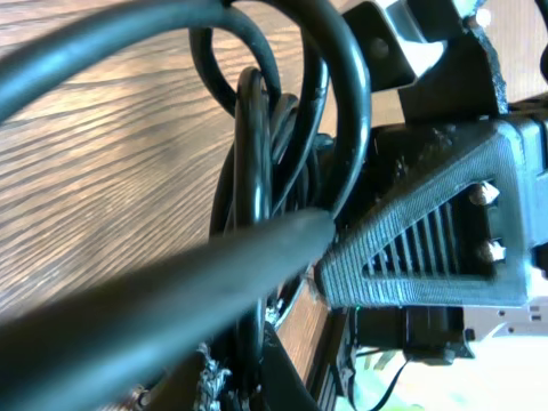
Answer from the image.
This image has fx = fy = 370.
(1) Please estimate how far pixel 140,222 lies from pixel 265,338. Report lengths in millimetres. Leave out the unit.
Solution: 151
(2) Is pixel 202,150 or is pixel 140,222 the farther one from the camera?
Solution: pixel 202,150
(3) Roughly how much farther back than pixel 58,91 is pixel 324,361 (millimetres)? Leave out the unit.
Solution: 289
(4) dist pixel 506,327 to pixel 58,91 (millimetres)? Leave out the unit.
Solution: 453
